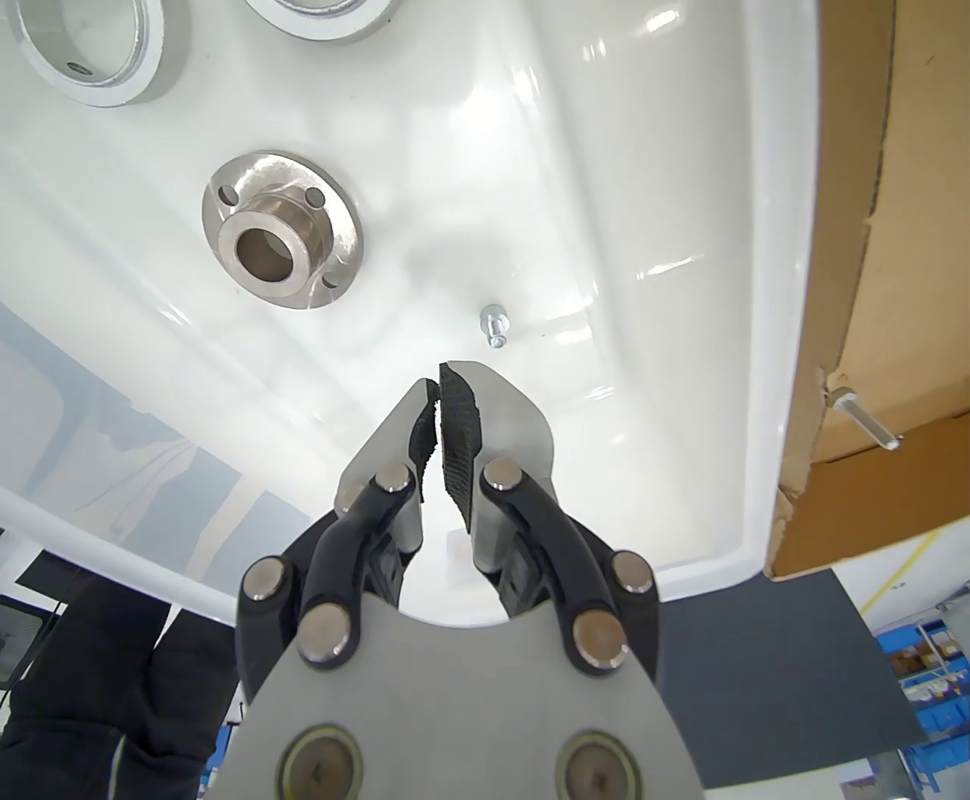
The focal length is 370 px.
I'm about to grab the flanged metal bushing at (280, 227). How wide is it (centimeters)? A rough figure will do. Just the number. 5
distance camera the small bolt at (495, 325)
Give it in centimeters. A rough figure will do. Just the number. 16
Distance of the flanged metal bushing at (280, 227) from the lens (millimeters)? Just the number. 120
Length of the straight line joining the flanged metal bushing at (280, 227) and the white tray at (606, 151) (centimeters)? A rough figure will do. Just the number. 11
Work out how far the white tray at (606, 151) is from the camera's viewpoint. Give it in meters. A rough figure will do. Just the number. 0.12
